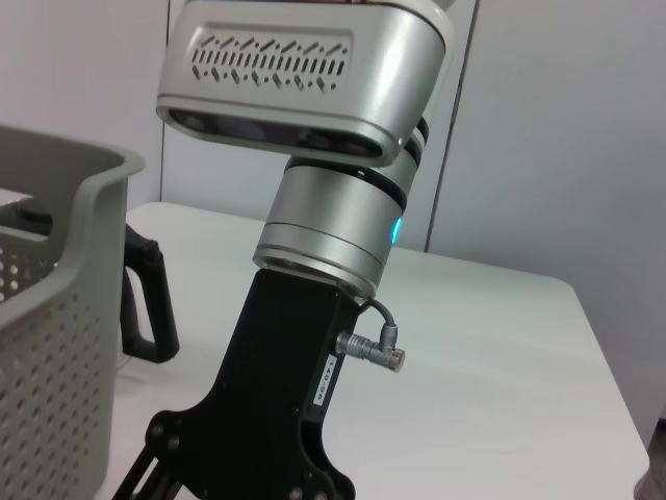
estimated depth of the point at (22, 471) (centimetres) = 26.8
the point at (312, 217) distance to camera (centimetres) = 23.0
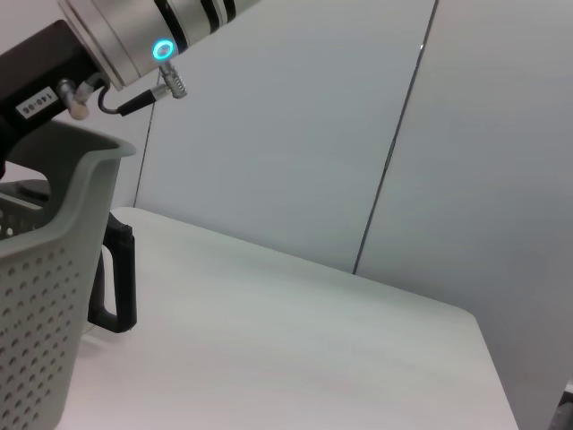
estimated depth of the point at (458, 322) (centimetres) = 76.9
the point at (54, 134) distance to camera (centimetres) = 35.9
